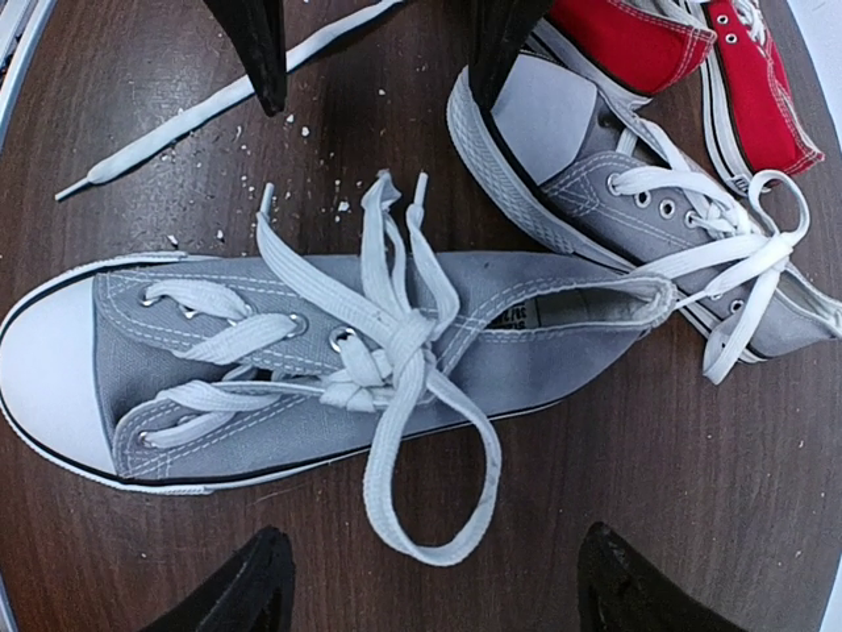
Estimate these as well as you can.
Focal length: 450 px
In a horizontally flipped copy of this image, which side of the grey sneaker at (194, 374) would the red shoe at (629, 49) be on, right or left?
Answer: left
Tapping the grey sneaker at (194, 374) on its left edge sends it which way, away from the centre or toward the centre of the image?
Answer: toward the centre
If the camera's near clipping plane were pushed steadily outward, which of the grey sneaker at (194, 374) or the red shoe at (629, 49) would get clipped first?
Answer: the grey sneaker
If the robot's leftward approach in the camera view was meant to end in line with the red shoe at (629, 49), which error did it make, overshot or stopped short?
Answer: overshot
